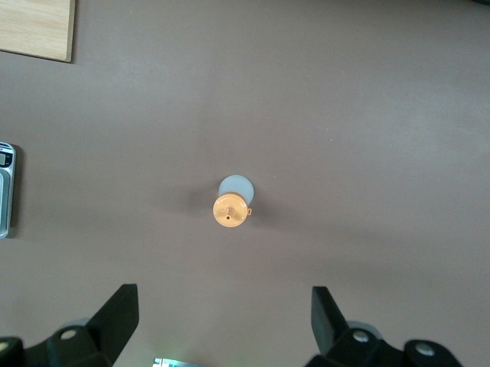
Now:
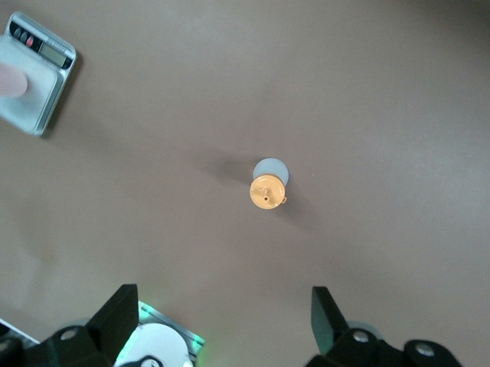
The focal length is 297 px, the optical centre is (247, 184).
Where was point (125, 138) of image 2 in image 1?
[88, 208]
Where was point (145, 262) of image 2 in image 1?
[151, 319]
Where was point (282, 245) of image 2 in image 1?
[273, 252]
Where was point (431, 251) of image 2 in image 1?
[410, 206]
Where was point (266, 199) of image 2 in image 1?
[228, 218]
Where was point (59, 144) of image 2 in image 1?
[28, 237]
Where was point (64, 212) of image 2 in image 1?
[56, 300]
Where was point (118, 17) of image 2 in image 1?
[41, 101]
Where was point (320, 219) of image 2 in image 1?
[297, 215]
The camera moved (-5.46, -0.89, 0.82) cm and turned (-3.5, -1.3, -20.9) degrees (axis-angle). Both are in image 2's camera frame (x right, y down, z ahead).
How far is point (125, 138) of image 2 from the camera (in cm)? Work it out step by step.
Same point in image 1: (88, 208)
Lens distortion: small
Corrected for the turn = (88, 208) rotated by (3.5, 1.3, 20.9) degrees = (101, 134)
Disparity in x = 101 − 125 = -24 px
Pixels from centre = 101 − 247 = -146 px
Depth = (focal length × move right − pixels from centre × move ahead) / disparity = (297 × (-5.46) − (-146) × 0.82) / (-24) = (-1621.62 − (-119.72)) / (-24) = -1501.9 / (-24) = 62.6 cm
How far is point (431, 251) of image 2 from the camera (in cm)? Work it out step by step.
Same point in image 1: (410, 206)
Lens distortion: small
Corrected for the turn = (410, 206) rotated by (3.5, 1.3, 20.9) degrees = (402, 246)
Disparity in x = 402 − 431 = -29 px
Pixels from centre = 402 − 247 = 155 px
Depth = (focal length × move right − pixels from centre × move ahead) / disparity = (297 × (-5.46) − 155 × 0.82) / (-29) = (-1621.62 − 127.1) / (-29) = -1748.72 / (-29) = 60.3 cm
